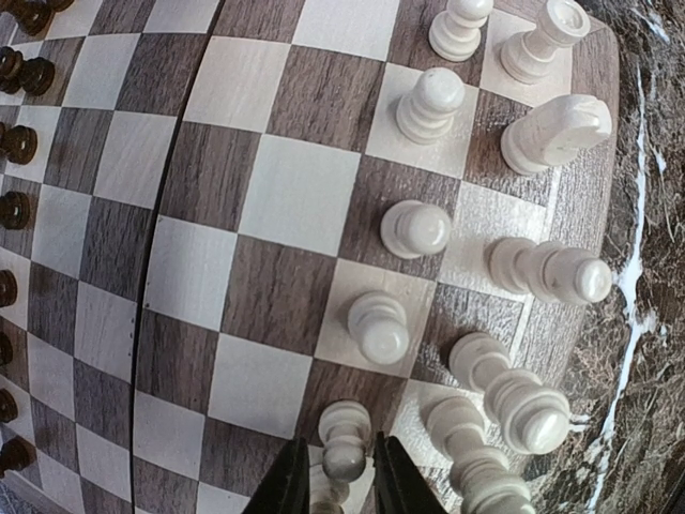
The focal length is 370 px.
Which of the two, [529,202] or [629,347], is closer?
[529,202]

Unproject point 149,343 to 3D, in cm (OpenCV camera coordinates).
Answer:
(-6.1, 2.8, 10.9)

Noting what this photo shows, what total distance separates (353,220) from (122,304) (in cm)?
8.1

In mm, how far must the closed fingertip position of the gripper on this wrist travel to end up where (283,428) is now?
25

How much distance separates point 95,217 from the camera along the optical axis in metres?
0.108

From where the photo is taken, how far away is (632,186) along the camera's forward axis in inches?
4.74

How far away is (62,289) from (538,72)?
179 millimetres

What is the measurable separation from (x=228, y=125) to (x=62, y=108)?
75 mm

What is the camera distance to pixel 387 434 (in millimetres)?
107

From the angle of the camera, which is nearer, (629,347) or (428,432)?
(428,432)

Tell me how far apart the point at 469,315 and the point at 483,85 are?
71 millimetres

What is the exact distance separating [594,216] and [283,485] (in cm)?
11.9

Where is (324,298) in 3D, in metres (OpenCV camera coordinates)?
(-0.002, 0.011, 0.105)

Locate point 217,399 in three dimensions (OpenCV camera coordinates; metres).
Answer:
(-0.037, 0.046, 0.109)

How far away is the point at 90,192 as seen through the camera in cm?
10.8

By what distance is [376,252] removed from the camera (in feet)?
0.341

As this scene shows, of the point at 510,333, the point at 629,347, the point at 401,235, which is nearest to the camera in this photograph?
the point at 401,235

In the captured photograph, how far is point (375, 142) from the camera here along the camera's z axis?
10.2 cm

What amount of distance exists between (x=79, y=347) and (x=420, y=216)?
0.411 ft

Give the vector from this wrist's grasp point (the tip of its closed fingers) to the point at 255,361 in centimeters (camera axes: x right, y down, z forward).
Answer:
(-2.6, -2.3, 1.5)

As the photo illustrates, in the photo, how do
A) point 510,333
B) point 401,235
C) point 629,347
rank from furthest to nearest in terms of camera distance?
1. point 629,347
2. point 510,333
3. point 401,235

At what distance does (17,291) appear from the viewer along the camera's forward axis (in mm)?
113

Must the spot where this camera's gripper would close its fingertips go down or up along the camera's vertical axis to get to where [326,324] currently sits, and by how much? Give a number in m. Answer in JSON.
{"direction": "up", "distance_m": 0.035}

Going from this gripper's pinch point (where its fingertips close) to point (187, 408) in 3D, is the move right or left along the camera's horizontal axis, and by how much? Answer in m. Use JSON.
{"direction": "left", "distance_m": 0.051}

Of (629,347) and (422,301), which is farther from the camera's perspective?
(629,347)

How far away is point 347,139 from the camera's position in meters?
0.102

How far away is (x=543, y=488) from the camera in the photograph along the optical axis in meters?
0.131
